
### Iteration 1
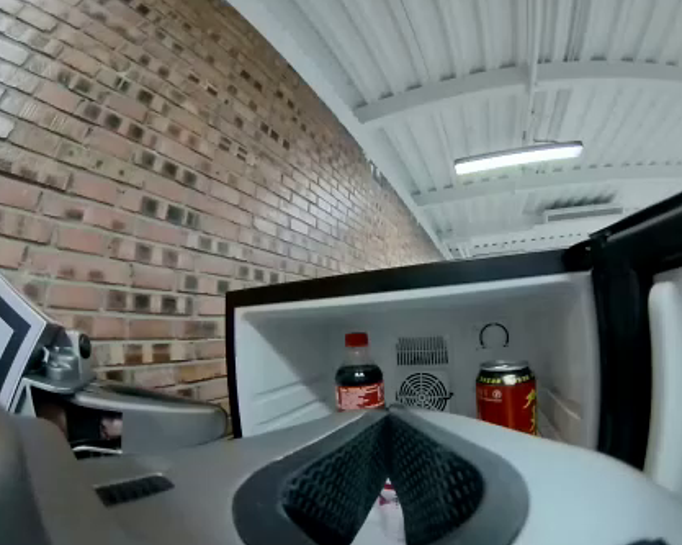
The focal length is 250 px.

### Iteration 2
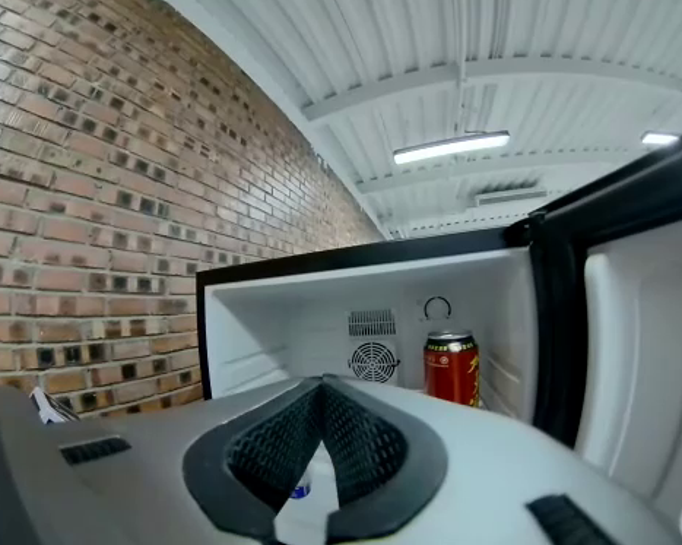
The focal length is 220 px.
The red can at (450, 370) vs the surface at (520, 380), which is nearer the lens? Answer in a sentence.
Comparing the red can at (450, 370) with the surface at (520, 380), the nearer to the camera is the surface at (520, 380).
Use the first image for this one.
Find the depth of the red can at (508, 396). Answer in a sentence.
The red can at (508, 396) is at a depth of 18.1 cm.
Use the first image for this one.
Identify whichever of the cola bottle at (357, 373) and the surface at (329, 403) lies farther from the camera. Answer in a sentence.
Of the cola bottle at (357, 373) and the surface at (329, 403), the one farther from the camera is the surface at (329, 403).
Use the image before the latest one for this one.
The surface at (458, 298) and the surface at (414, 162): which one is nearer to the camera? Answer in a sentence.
Of the surface at (458, 298) and the surface at (414, 162), the shallower in depth is the surface at (458, 298).
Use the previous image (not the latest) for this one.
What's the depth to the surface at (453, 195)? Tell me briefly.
The camera depth at the surface at (453, 195) is 270.7 cm.
